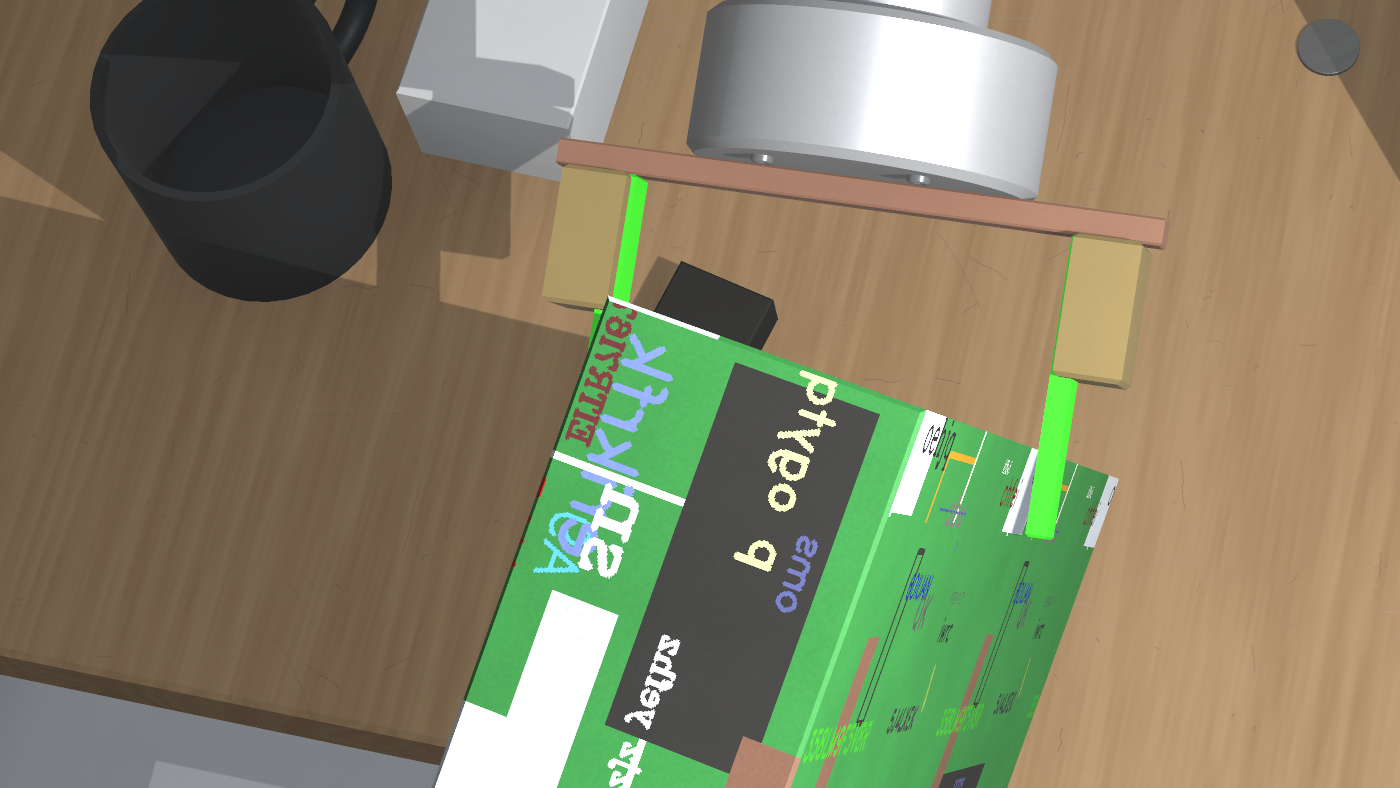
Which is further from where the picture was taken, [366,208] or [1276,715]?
[366,208]

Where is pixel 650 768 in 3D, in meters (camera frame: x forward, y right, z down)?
(0.580, -0.009, 0.065)

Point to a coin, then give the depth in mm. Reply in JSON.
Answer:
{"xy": [1328, 47], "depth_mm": 1062}

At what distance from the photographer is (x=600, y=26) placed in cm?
104.7

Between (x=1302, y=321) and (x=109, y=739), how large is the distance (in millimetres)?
983

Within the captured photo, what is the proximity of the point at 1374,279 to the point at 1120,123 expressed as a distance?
0.311ft

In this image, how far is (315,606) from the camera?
1.034 metres

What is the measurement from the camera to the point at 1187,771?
98.3cm

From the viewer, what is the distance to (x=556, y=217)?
73.2 cm

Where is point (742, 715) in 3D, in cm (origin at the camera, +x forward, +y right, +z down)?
(57.7, 0.7, 5.5)

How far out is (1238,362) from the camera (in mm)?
1028

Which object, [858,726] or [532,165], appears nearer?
[858,726]

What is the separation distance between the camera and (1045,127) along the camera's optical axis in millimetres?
717

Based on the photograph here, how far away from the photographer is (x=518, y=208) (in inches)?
42.36

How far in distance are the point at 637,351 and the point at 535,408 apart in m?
0.466

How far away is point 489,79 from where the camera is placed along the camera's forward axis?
1044 millimetres

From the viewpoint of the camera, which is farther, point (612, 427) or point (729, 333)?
point (729, 333)

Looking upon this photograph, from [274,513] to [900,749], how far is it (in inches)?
16.31
